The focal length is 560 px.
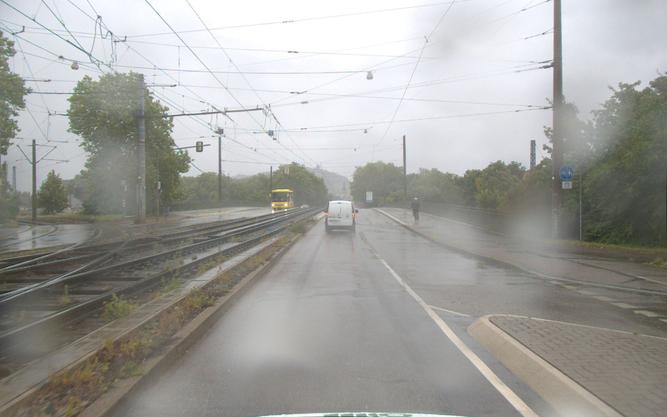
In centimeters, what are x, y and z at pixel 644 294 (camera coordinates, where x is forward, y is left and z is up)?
(1036, -565, -157)

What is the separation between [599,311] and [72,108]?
210 feet

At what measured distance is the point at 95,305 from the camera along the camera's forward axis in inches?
301

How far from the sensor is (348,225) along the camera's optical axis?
31009mm

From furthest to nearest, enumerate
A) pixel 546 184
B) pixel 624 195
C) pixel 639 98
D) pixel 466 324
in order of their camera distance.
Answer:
1. pixel 546 184
2. pixel 639 98
3. pixel 624 195
4. pixel 466 324

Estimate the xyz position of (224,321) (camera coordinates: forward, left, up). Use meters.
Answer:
(7.59, 1.55, -1.51)

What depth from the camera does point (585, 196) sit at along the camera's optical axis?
25.1 m

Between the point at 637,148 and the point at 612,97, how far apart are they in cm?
966

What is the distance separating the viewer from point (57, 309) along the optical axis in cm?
774

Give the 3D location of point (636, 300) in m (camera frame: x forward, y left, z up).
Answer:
(9.63, -5.11, -1.56)

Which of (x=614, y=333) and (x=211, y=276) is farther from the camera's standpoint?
(x=211, y=276)

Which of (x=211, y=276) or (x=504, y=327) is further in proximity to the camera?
(x=211, y=276)

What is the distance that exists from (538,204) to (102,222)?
125ft

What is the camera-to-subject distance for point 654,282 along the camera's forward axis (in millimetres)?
11854

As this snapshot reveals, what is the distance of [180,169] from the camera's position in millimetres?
61890

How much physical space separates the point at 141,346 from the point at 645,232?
22.9 meters

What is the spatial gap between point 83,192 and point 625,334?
62.6 metres

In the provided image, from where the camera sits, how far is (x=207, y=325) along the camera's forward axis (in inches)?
271

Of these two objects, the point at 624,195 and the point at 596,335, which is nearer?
the point at 596,335

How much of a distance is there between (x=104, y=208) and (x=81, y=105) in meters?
11.9

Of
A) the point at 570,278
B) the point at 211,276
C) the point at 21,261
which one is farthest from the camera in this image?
the point at 21,261

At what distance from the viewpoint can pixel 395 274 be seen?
13013 mm

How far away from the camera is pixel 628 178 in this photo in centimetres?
2189
